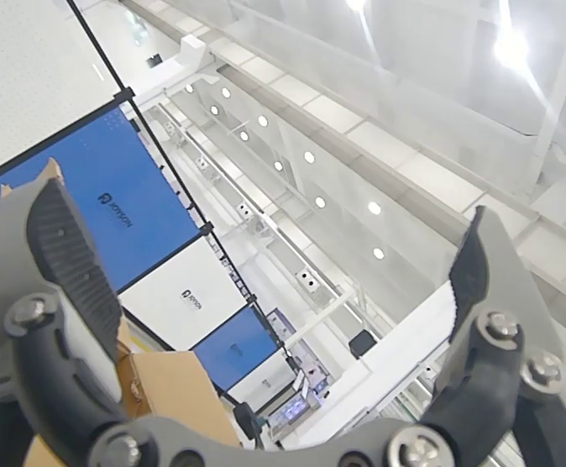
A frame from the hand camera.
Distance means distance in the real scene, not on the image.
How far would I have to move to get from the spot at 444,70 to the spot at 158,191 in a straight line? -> 3837 mm
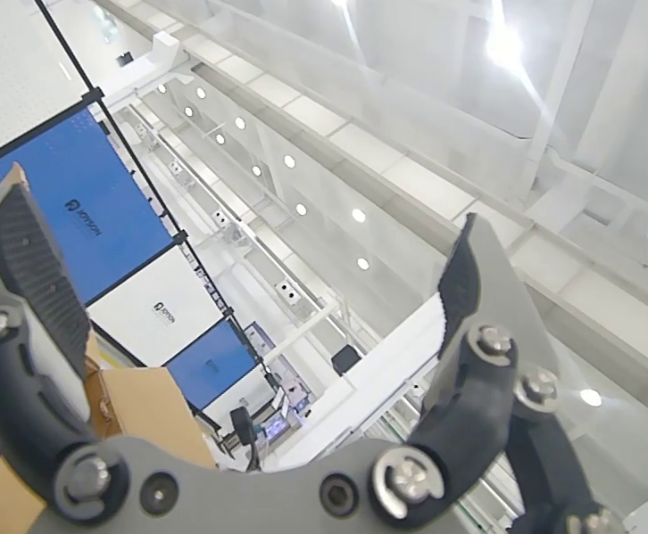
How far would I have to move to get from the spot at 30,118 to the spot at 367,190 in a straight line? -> 4938 mm
